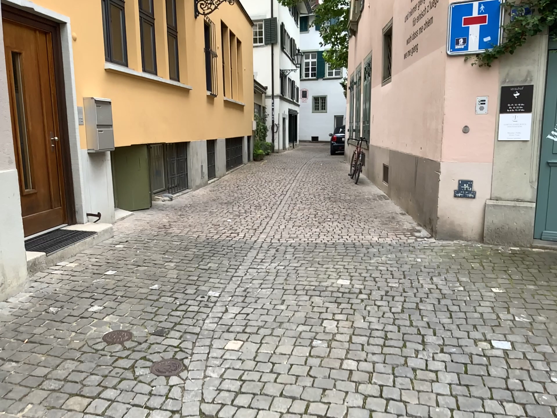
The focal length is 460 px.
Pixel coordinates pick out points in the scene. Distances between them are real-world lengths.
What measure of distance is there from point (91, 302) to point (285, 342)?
1.61 metres

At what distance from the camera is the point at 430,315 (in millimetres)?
3355

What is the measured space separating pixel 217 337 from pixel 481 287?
7.36 feet

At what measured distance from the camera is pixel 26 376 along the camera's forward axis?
256 cm

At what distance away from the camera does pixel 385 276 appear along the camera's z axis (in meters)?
4.25

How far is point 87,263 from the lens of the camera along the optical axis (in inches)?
178

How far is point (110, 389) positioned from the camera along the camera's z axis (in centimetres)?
249

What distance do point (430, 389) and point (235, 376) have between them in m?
1.07

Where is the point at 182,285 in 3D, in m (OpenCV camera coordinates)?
(-0.81, 0.67, 4.10)

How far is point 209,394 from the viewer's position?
2477 mm

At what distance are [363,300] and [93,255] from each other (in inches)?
111

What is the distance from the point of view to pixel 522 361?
2725 mm

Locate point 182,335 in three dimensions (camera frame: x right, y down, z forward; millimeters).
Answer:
(-619, 856, 3148)

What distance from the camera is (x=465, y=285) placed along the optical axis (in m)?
3.93

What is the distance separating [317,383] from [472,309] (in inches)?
60.3

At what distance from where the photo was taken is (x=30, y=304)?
3498 millimetres

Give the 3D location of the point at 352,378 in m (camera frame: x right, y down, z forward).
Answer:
(0.44, 0.95, 2.59)
